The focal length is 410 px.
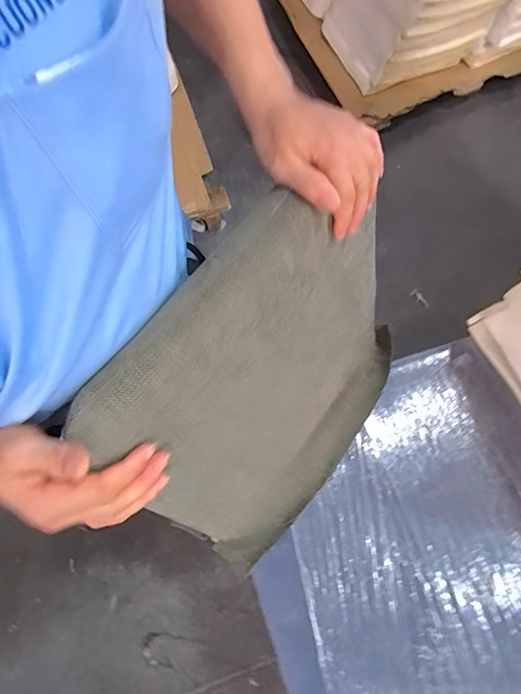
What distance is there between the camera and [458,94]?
1764 millimetres

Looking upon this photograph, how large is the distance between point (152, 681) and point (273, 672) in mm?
319

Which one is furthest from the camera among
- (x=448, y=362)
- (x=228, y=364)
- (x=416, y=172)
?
(x=416, y=172)

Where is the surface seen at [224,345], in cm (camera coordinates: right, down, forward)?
(-3.2, -0.2, 36.1)

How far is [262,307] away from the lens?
1.247 feet

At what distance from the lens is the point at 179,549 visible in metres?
1.172

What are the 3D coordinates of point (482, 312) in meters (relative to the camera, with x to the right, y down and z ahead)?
(0.383, -0.059, 0.710)

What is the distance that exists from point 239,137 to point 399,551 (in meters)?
1.645

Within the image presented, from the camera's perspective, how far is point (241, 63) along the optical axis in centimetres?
37.8

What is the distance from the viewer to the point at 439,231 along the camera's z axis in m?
1.757

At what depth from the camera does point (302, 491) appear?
64.8cm

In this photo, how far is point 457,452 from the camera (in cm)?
67.2

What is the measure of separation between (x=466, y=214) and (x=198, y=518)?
1.767 meters

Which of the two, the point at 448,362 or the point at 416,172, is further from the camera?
the point at 416,172

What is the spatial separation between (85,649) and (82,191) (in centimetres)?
131.9

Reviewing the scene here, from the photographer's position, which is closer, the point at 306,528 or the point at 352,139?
the point at 352,139

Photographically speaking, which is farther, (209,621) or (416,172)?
(416,172)

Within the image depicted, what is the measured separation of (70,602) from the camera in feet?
3.752

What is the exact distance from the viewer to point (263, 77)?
0.376 metres

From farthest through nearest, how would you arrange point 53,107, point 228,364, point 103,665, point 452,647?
point 103,665 → point 452,647 → point 228,364 → point 53,107

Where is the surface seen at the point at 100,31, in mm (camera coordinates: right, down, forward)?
(-74, -146, 191)

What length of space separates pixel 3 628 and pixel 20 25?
1.420 metres

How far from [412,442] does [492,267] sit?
1237 mm
